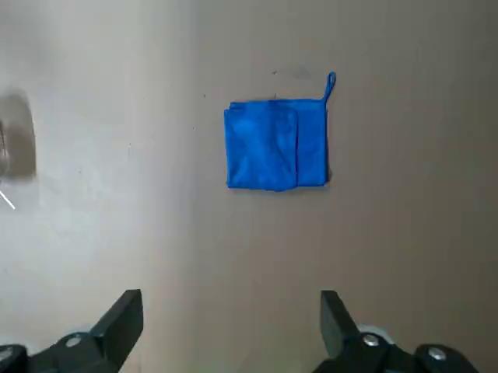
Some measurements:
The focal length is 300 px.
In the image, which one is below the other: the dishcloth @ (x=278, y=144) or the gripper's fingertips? the gripper's fingertips
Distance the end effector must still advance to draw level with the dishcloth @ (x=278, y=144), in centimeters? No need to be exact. roughly 36 centimeters
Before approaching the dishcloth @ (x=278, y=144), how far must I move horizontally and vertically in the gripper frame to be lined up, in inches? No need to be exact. 2 inches to the right, then 3 inches up
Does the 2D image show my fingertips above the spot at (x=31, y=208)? no
